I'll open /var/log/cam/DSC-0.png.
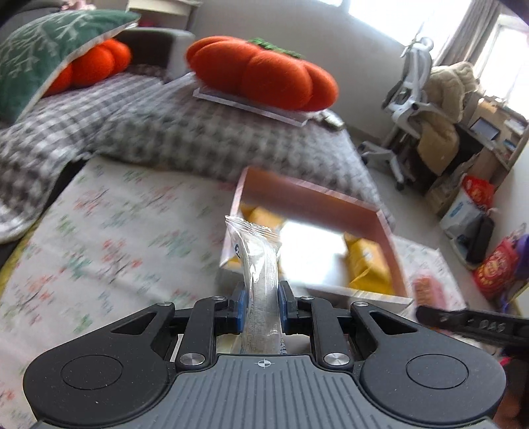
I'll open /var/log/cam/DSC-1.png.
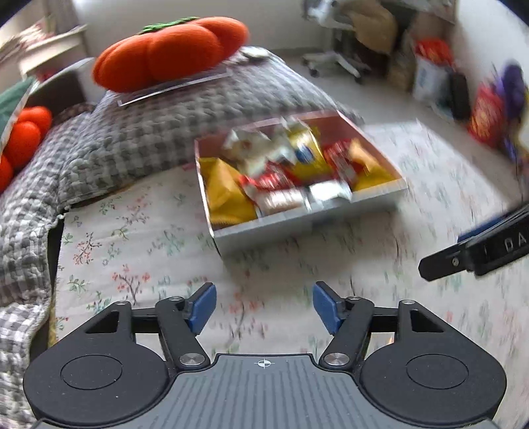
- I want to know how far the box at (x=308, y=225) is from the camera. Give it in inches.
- 10.9 in
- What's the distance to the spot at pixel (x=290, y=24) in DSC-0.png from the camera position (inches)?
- 58.6 in
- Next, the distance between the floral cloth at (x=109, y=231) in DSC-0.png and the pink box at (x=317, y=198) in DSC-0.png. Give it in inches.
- 12.6 in
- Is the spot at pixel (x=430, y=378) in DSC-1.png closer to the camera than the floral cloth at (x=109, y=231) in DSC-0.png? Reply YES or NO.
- YES
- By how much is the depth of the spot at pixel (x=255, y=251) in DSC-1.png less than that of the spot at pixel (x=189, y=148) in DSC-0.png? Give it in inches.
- 3.3 in
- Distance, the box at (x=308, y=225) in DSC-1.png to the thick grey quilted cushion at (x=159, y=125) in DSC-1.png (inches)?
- 11.2 in
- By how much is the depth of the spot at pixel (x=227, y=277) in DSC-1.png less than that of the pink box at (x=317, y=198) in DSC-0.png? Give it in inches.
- 5.5 in
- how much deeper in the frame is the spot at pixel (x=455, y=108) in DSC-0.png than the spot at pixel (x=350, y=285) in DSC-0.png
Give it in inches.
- 34.7 in
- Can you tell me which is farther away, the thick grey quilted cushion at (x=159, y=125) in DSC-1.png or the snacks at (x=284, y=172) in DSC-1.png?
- the thick grey quilted cushion
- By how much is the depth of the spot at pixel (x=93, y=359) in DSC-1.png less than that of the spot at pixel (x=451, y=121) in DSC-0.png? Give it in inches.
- 47.0 in
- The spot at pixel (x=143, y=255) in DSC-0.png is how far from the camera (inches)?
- 10.2 in
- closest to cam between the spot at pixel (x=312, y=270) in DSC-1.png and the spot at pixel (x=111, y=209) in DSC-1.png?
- the spot at pixel (x=312, y=270) in DSC-1.png
